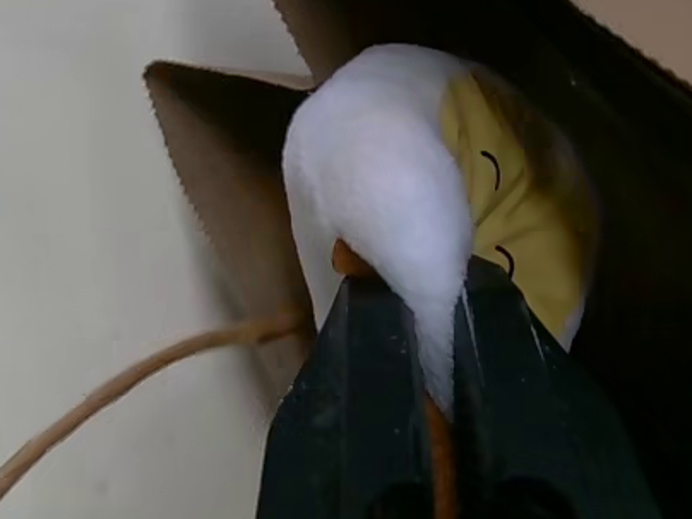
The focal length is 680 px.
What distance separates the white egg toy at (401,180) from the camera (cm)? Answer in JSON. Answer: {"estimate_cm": 7.8}
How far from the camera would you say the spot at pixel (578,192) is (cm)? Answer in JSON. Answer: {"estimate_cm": 13.1}
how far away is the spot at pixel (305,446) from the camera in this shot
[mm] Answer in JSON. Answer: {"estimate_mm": 62}
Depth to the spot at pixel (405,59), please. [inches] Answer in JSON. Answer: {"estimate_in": 4.3}
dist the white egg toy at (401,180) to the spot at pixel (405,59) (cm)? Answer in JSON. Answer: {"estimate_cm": 3.9}
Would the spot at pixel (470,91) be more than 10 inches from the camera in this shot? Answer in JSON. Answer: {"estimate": false}
